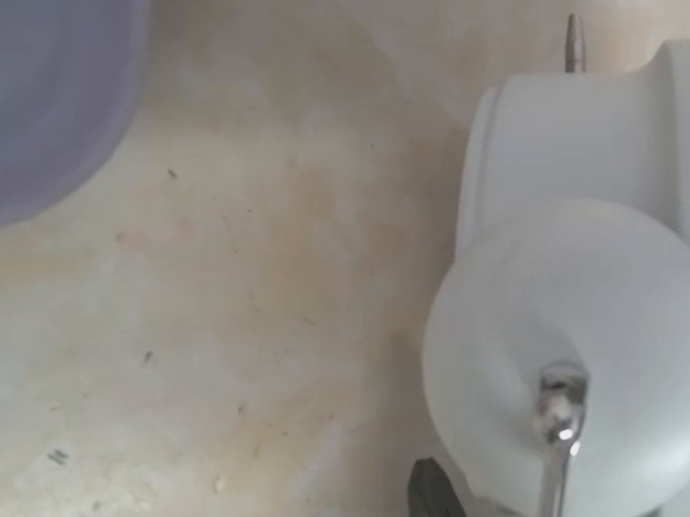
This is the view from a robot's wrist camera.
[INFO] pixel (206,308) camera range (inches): 6.2
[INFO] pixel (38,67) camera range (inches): 5.0
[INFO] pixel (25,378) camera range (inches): 5.6
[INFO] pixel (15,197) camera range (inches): 5.1
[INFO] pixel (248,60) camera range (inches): 5.7
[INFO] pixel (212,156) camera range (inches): 5.8
